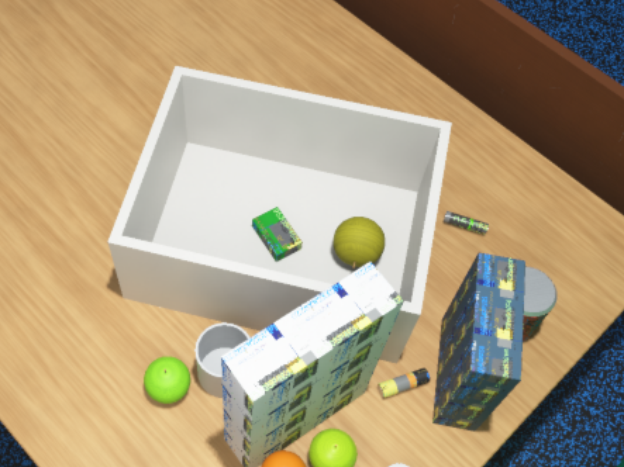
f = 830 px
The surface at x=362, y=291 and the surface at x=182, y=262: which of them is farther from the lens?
the surface at x=182, y=262

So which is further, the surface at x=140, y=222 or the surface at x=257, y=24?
the surface at x=257, y=24

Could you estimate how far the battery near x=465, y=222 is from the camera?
1.27 meters

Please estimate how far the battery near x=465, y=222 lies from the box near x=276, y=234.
0.29 meters

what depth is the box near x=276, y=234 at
1.23 meters

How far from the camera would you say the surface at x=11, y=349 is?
1.13 meters

